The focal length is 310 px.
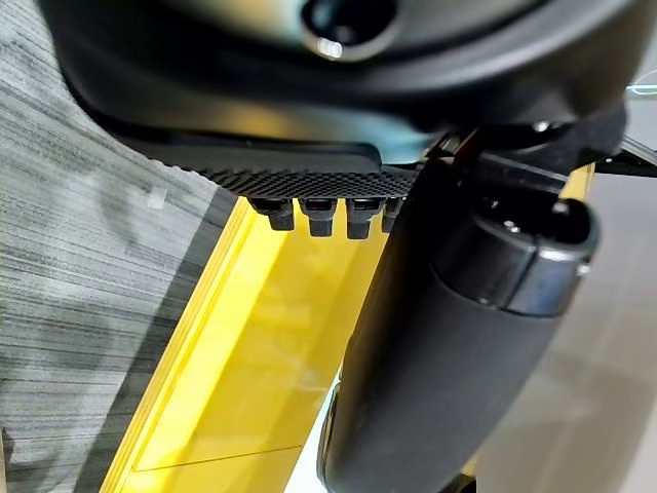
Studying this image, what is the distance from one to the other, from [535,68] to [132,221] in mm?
660

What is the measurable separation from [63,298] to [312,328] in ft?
1.480

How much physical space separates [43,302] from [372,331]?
2.182ft

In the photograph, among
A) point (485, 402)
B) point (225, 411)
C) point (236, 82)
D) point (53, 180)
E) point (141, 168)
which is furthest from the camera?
point (225, 411)

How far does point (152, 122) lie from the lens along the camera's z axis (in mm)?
53

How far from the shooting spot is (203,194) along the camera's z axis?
630 millimetres

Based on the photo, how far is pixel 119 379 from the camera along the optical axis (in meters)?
0.625

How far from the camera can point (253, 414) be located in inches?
25.88

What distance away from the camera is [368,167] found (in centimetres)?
6.6

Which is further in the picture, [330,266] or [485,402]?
[330,266]

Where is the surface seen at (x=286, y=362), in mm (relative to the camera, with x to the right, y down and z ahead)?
(-125, 225, 679)

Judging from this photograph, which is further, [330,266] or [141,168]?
[330,266]

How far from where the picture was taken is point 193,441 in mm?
573

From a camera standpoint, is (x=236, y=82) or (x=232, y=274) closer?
(x=236, y=82)

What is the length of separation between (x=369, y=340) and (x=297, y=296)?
1.900ft

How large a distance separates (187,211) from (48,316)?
28.5cm

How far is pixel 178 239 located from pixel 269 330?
25.9cm

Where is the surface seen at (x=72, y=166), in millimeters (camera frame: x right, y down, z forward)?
(-423, -144, 480)

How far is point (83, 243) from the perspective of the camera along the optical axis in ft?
1.706

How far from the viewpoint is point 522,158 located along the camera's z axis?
52 mm

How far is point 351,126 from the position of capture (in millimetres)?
52

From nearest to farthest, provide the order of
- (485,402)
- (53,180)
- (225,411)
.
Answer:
(485,402), (53,180), (225,411)

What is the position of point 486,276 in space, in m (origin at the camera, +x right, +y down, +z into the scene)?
(0.023, 0.003, 0.051)
